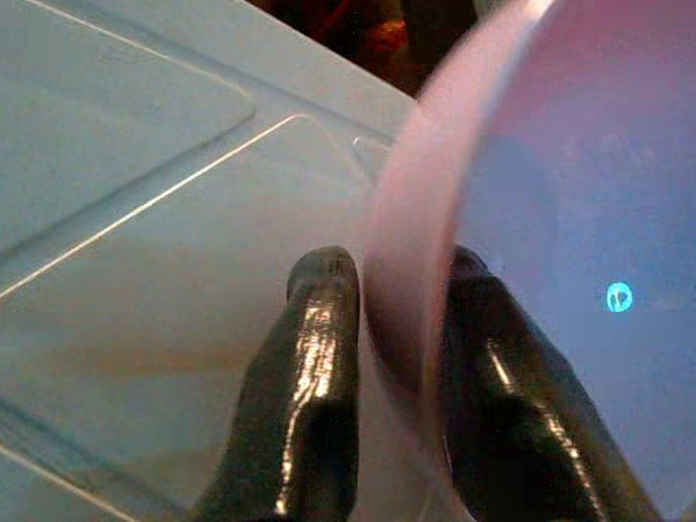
Prompt: Looking at this photo, what's the depth of the point at (x=476, y=292) (mm)?
Response: Looks like 68 mm.

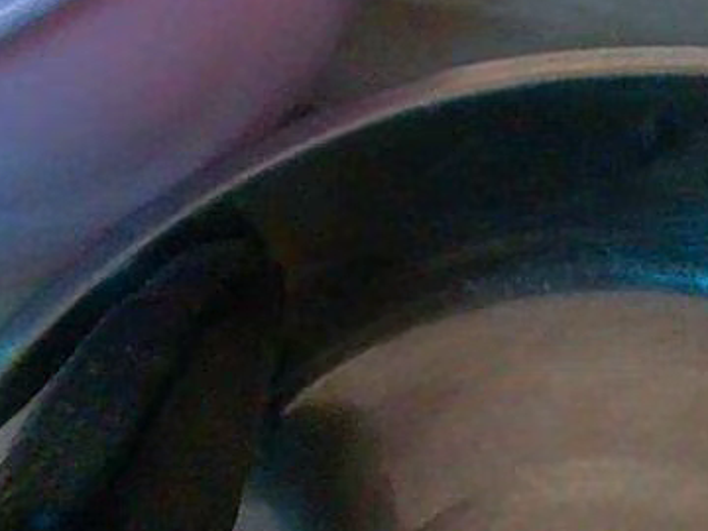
Prompt: Looking at this photo, what's the depth of the point at (x=107, y=339) (mm)?
Response: Looks like 78 mm.

